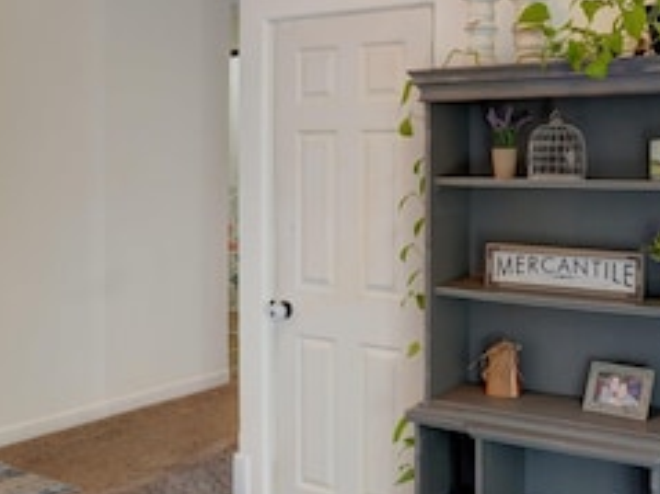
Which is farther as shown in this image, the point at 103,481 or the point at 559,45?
the point at 103,481

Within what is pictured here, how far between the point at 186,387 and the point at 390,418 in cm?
185

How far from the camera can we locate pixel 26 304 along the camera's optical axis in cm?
389

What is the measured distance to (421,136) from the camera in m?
2.80

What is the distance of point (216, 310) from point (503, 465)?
2.55m

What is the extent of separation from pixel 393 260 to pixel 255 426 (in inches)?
37.6

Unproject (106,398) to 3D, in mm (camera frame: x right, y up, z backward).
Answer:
(-1060, -728, -4220)

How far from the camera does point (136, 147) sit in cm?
427

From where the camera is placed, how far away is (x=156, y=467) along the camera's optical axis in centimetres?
337

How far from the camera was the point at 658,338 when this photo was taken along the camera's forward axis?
2.37 meters

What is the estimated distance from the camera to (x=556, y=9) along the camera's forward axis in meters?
2.52

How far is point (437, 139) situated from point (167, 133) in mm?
2255

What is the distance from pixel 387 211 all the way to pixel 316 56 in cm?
67

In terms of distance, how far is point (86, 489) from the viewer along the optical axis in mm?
3186

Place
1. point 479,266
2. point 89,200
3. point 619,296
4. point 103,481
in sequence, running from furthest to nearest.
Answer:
point 89,200 > point 103,481 > point 479,266 > point 619,296

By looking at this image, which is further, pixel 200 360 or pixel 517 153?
pixel 200 360

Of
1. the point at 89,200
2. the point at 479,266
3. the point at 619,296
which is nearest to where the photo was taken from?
the point at 619,296

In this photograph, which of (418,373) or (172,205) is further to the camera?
(172,205)

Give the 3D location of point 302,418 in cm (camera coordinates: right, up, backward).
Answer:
(-9, -66, -325)

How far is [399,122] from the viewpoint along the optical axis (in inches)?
113

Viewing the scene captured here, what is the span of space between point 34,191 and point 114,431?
1149 mm

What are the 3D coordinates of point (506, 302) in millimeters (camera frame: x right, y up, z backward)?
(554, -167, -2465)

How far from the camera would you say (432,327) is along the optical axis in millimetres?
2516
